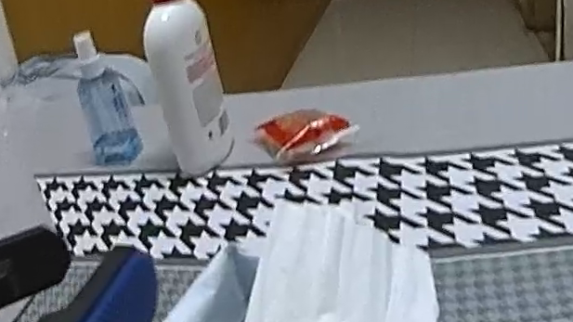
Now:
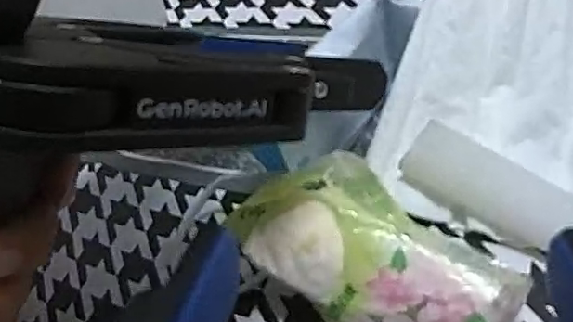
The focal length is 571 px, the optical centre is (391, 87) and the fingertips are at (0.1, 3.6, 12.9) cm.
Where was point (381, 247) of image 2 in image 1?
out of view
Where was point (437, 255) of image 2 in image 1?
out of view
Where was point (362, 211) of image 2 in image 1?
out of view
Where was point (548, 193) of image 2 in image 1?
out of view
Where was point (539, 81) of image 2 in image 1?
[354, 306]
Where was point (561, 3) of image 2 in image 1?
[367, 243]
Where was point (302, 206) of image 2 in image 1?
out of view
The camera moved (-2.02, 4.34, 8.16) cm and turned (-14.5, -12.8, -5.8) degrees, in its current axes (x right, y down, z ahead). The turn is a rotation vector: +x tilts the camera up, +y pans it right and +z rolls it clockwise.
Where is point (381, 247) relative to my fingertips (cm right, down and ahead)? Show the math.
In image 1: out of view, so can't triangulate
Depth by eye ≈ 15.1 cm
Right of the camera ≈ -0.3 cm
Down from the camera ≈ 4.4 cm
Offset = (right, down, depth) - fingertips = (-0.3, 4.4, 15.1) - (0.1, 3.6, 12.9) = (-0.4, 0.8, 2.2) cm
Is that point where the fingertips would close? no
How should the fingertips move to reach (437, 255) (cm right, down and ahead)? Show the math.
In image 1: out of view, so can't triangulate
Depth by eye ≈ 14.9 cm
Right of the camera ≈ 1.3 cm
Down from the camera ≈ 4.5 cm
Offset = (right, down, depth) - fingertips = (1.3, 4.5, 14.9) - (0.1, 3.6, 12.9) = (1.2, 0.9, 2.0) cm
Is that point where the fingertips would close? no
